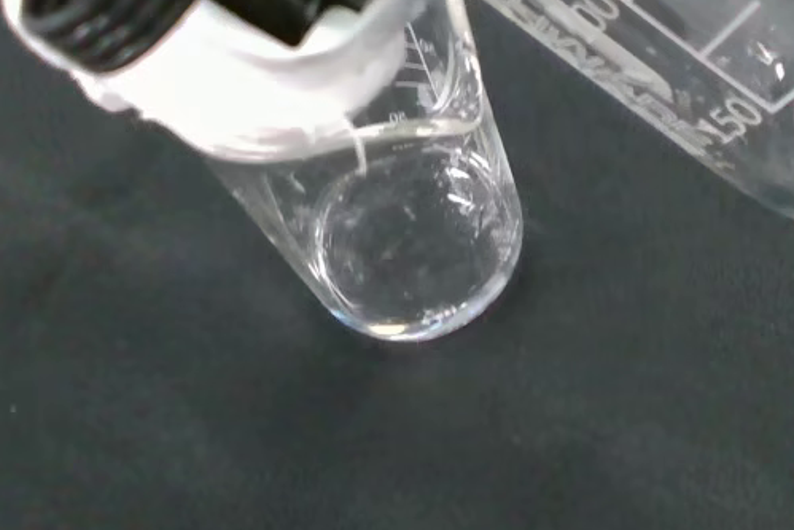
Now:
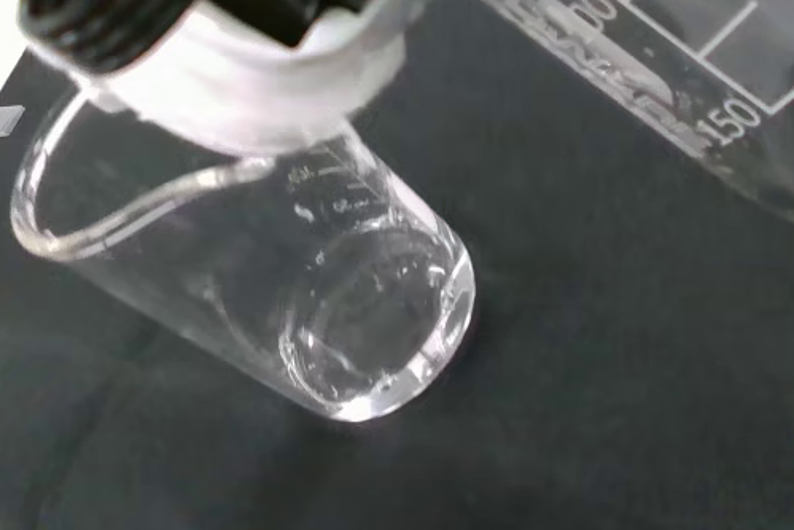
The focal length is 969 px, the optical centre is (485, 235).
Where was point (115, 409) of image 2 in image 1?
[85, 265]
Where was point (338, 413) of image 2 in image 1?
[372, 330]
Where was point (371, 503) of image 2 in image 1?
[403, 424]
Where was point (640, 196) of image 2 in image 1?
[693, 187]
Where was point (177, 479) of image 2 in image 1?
[172, 357]
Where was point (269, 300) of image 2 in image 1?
[378, 234]
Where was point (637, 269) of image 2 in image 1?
[686, 258]
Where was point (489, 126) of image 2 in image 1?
[537, 69]
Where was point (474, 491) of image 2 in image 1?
[514, 433]
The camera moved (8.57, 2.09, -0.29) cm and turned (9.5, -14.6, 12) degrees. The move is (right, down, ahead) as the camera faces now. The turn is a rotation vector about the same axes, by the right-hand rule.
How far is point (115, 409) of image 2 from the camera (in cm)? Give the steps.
Match in image 1: (85, 265)
Lens distortion: small
With the camera's turn undone = (85, 265) rotated by (-9.5, 14.6, -12) degrees = (375, 475)
Shift in x = 375 - 115 = 260 px
Pixels from centre = 375 - 485 = -110 px
Depth = (focal length × move right - pixels from centre × move ahead) / shift = (969 × 8.57 - (-110) × (-0.29)) / 260 = (8304.33 - 31.9) / 260 = 8272.43 / 260 = 31.8 cm
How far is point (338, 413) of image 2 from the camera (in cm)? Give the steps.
Match in image 1: (372, 330)
Lens distortion: small
With the camera's turn undone = (372, 330) rotated by (-9.5, 14.6, -12) degrees = (660, 493)
Shift in x = 660 - 338 = 322 px
Pixels from centre = 660 - 485 = 175 px
Depth = (focal length × move right - pixels from centre × move ahead) / shift = (969 × 8.57 - 175 × (-0.29)) / 322 = (8304.33 - (-50.75)) / 322 = 8355.08 / 322 = 25.9 cm
